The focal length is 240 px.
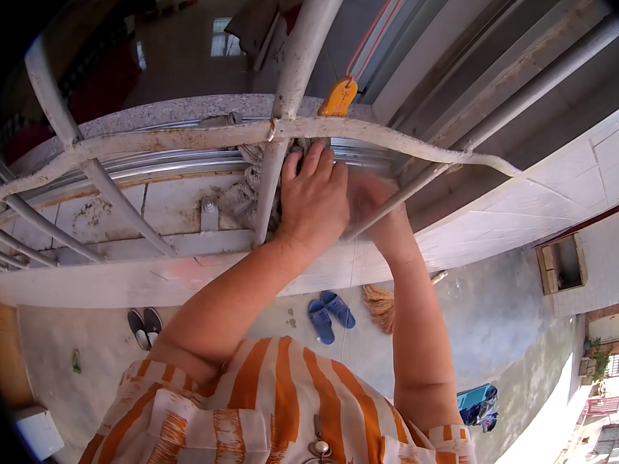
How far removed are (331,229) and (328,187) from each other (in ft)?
0.163

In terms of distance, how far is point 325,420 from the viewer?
6.77 inches

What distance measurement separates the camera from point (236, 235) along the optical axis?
293mm

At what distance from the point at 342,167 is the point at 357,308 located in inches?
46.94

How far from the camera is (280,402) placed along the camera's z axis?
6.65 inches

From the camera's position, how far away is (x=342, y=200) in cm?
27.4

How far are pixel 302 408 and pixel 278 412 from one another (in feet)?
0.089

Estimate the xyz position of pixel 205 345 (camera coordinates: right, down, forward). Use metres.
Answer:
(-0.119, 0.123, 0.224)

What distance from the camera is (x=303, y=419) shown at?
0.160 metres

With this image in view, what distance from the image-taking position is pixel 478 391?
52.88 inches

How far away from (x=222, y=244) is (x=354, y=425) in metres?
0.251

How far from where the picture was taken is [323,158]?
29.1 cm

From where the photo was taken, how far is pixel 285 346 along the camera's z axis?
1.250 feet

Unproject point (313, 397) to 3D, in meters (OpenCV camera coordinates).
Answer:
(0.000, 0.166, 0.198)

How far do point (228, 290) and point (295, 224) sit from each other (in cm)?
10.7

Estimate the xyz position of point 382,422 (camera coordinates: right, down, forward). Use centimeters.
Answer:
(6.9, 19.4, 17.5)

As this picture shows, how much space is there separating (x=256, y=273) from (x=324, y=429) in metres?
0.177

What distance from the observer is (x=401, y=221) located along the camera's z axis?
0.279m
